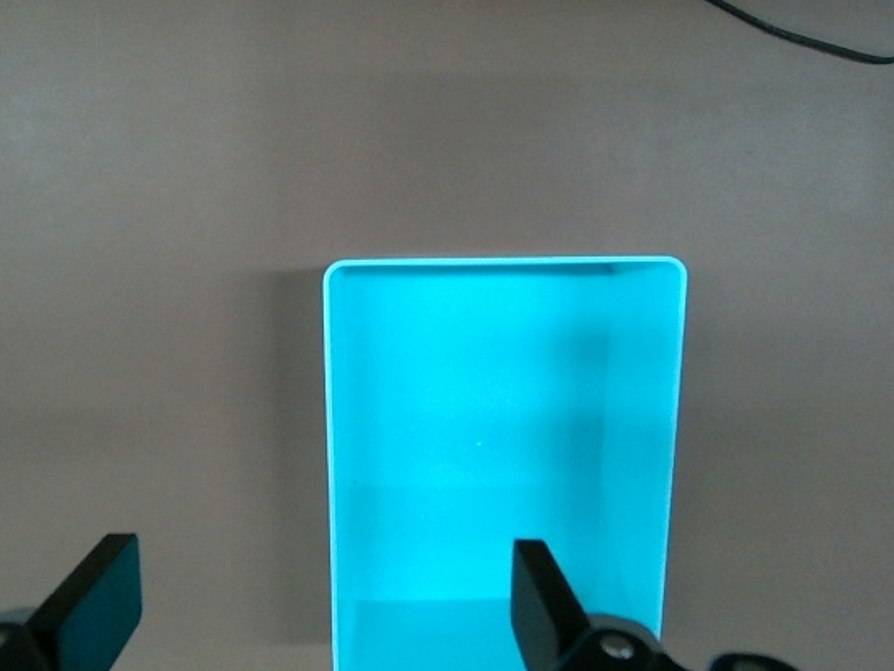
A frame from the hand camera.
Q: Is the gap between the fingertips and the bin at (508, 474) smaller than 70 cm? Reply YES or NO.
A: YES
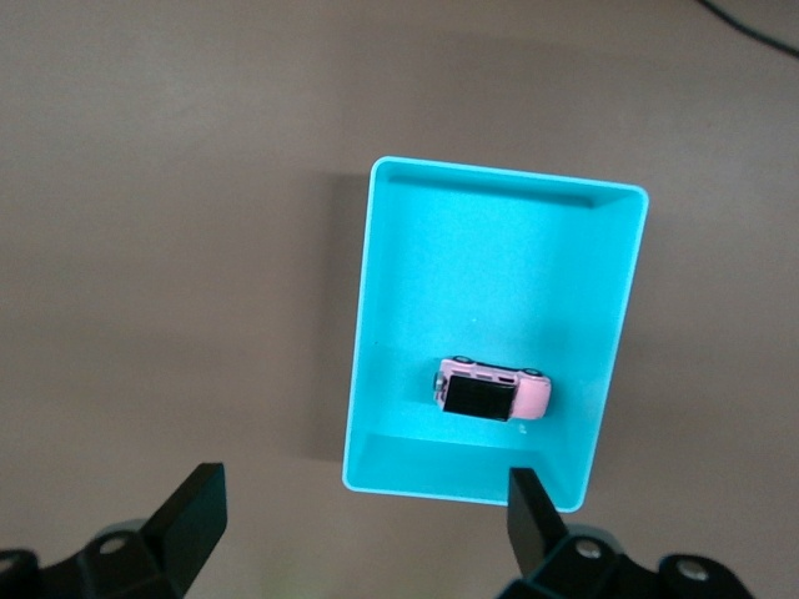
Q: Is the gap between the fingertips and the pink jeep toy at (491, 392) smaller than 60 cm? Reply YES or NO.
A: YES
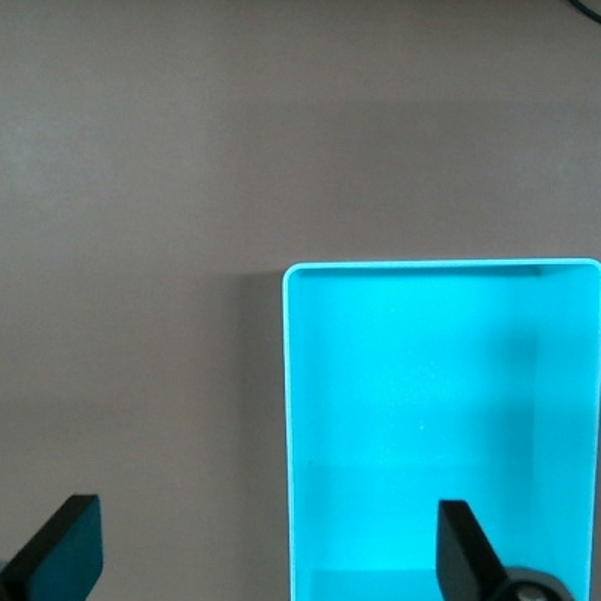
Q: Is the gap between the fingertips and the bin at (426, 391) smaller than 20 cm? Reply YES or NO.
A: NO
